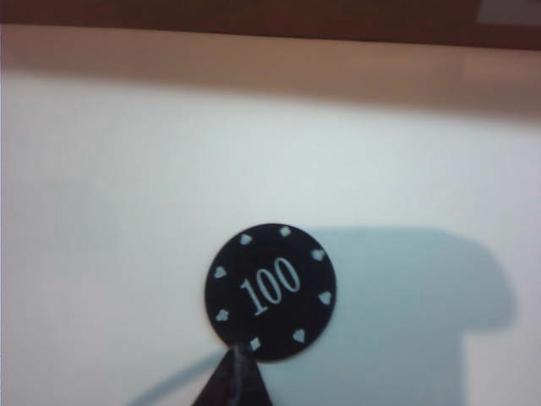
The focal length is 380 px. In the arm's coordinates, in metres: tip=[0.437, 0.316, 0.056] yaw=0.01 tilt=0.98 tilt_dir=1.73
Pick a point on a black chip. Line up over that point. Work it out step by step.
Black chip: at (271, 287)
Going straight down, the gripper lands at: (253, 353)
Offset right in the image ≈ 0.005 m
Offset up in the image ≈ 0.018 m
Image right, in the arm's axes = (cos(yaw), sin(yaw)) = (cos(0.01), sin(0.01)) = (1.000, 0.010)
Image up, in the arm's axes = (-sin(yaw), cos(yaw)) = (-0.010, 1.000)
Move = offset right * image right + offset up * image up = 0.005 * (1.000, 0.010) + 0.018 * (-0.010, 1.000) = (0.005, 0.018) m
Target = tip + move = (0.437, 0.316) + (0.005, 0.018) = (0.442, 0.334) m
Length of the move = sqrt(0.005^2 + 0.018^2) = 0.019 m
Lined up before moving (within 0.02 m)? 0.019 < 0.02, so yes
